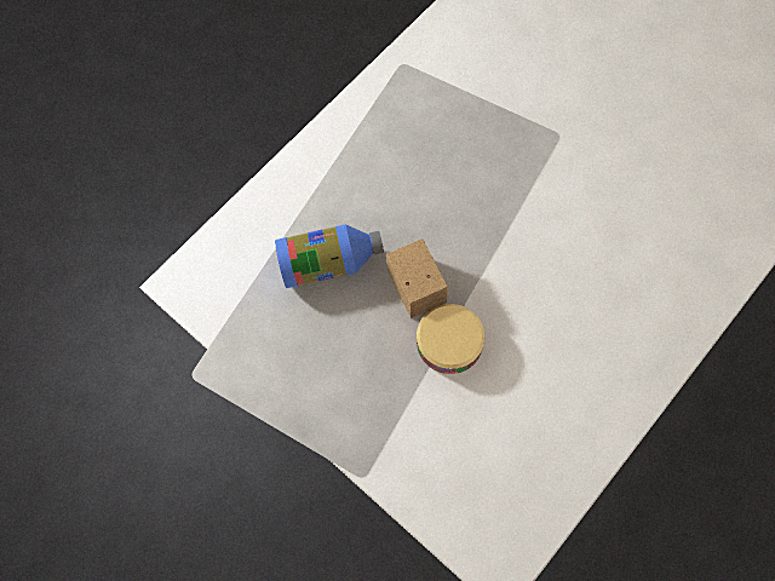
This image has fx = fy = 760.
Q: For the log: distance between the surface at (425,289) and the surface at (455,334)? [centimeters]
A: ~6.7 cm.
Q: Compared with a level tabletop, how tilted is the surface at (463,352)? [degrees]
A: ~0°.
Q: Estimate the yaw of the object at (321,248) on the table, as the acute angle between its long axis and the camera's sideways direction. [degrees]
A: ~13°.
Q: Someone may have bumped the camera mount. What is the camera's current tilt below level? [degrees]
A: ~69°.
